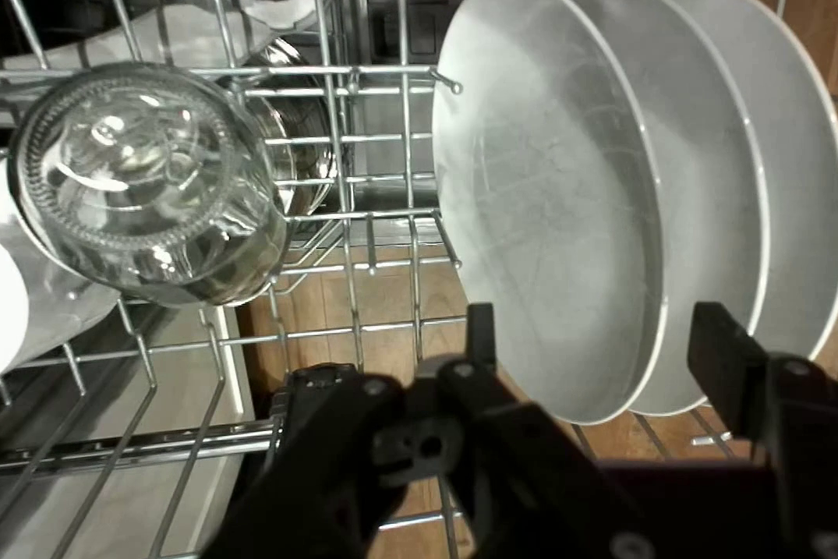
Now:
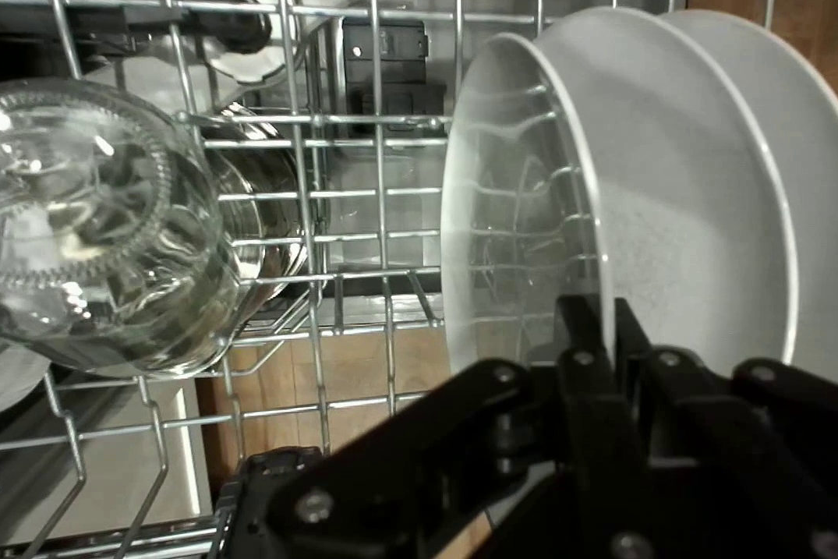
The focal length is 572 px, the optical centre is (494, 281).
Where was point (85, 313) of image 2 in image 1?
[170, 267]
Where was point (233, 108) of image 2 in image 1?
[267, 50]
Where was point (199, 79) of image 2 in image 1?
[235, 25]
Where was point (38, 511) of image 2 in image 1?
[111, 411]
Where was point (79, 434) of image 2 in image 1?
[148, 349]
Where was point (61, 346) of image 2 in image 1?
[148, 291]
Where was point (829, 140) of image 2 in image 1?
[811, 120]
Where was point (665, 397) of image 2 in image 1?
on the gripper
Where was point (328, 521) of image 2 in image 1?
on the gripper
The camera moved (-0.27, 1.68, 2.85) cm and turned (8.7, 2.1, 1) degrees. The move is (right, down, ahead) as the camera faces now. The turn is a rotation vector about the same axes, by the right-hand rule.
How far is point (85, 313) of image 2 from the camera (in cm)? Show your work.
In image 1: (170, 267)
Lens distortion: small
With the camera's turn undone = (170, 267) rotated by (-8.7, -2.1, -1) degrees = (139, 361)
Parallax in x = 139 − 85 = 54 px
Pixels from centre = 139 − 494 = -355 px
Depth = (focal length × move right − pixels from centre × move ahead) / parallax = (572 × (-0.27) − (-355) × 2.85) / 54 = (-154.44 − (-1011.75)) / 54 = 857.31 / 54 = 15.9 cm
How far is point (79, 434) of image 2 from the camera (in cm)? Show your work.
In image 1: (148, 349)
Lens distortion: small
With the camera's turn undone = (148, 349) rotated by (-8.7, -2.1, -1) degrees = (109, 449)
Parallax in x = 109 − 79 = 30 px
Pixels from centre = 109 − 494 = -385 px
Depth = (focal length × move right − pixels from centre × move ahead) / parallax = (572 × (-0.27) − (-385) × 2.85) / 30 = (-154.44 − (-1097.25)) / 30 = 942.81 / 30 = 31.4 cm
